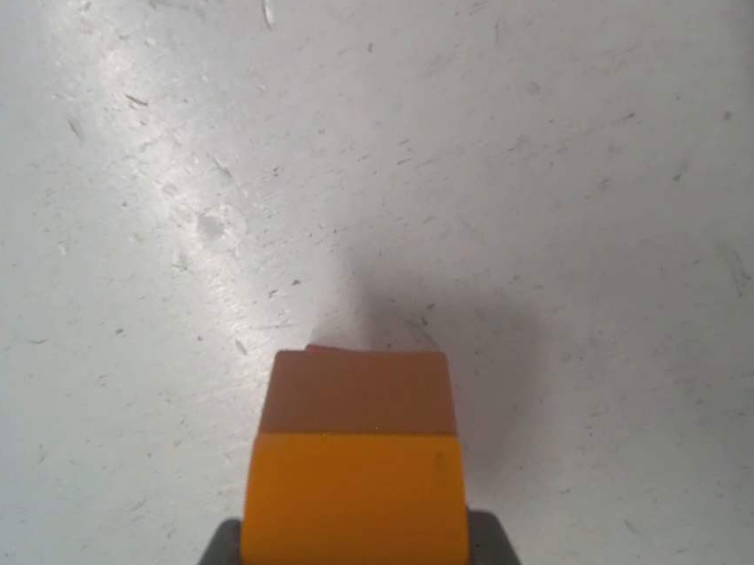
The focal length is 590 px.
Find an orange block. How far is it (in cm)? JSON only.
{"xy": [356, 540], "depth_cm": 8.1}
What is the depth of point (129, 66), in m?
0.12
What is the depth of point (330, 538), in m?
0.08
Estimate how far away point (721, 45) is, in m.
0.11
